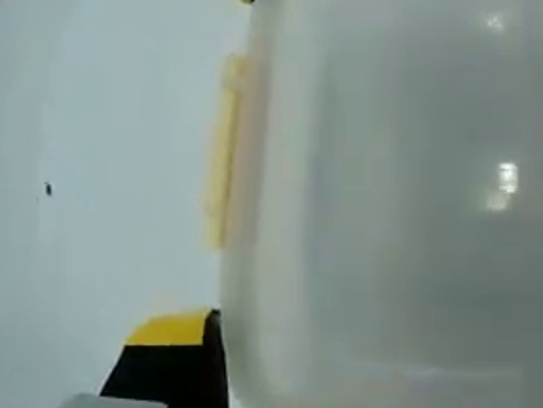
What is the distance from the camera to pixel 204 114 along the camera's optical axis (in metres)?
0.231

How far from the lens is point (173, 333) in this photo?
0.102 metres

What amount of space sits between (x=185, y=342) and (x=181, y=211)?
14.4 centimetres

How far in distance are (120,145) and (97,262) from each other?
8.7cm

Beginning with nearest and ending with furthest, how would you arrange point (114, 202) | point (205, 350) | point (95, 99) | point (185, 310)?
point (205, 350), point (185, 310), point (114, 202), point (95, 99)

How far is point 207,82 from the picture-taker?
23.3 centimetres

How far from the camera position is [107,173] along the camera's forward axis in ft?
0.924

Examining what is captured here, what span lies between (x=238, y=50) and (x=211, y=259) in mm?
117

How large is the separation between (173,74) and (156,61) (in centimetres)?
2.5

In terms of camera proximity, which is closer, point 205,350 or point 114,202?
point 205,350

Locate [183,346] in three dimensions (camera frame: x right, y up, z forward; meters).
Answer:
(-0.024, -0.035, 0.095)

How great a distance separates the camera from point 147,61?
0.888 feet

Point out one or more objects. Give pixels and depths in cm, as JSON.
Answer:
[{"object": "white bench", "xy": [78, 145], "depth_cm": 31.1}]

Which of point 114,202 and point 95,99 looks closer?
point 114,202

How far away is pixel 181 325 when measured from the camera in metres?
0.107

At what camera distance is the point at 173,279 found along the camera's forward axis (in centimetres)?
23.5

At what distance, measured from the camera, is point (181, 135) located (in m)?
0.240

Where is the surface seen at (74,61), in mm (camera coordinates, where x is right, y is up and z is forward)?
(-199, 118, 340)
